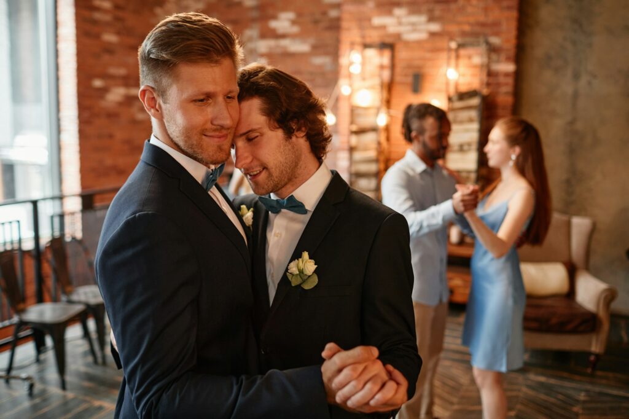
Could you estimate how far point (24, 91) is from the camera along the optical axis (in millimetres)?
6148

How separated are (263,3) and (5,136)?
3.55 m

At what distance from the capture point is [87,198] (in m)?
5.29

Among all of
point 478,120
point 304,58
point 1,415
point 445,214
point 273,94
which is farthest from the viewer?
point 304,58

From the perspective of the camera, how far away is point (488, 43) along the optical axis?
5438mm

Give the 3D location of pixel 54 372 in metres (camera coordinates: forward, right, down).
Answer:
(4.00, -1.95, 1.22)

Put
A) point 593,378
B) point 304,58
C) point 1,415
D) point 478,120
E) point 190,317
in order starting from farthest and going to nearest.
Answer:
point 304,58 > point 478,120 > point 593,378 > point 1,415 > point 190,317

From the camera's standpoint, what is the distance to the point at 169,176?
1.27 m

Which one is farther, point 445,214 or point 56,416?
point 56,416

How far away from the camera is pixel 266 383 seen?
3.89 ft

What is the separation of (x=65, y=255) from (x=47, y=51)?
2975 mm

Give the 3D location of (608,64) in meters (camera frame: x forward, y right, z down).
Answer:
(5.38, 2.96, -1.46)

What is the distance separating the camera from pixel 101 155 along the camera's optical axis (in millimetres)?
6609

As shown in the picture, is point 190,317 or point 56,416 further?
point 56,416

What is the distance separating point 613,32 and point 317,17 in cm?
337

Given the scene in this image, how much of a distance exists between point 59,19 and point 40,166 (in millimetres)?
1715

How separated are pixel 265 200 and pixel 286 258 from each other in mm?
178

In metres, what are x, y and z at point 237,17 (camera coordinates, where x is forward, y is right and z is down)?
(7.23, -1.05, -2.60)

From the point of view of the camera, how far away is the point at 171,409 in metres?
1.11

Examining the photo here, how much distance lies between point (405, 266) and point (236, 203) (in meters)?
0.69

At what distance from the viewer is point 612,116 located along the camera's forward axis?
5.41 m

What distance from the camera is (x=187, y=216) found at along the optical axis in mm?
1221

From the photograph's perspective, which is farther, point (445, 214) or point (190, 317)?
point (445, 214)
